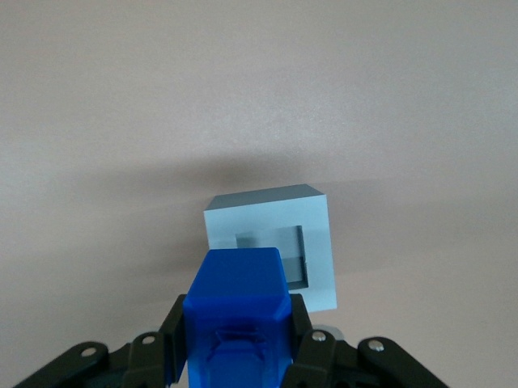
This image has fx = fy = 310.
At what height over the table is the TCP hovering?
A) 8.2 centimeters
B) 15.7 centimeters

B

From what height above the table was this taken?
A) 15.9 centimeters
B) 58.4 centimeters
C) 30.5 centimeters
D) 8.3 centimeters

C

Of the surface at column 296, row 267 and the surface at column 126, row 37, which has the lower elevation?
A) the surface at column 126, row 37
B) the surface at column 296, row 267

A

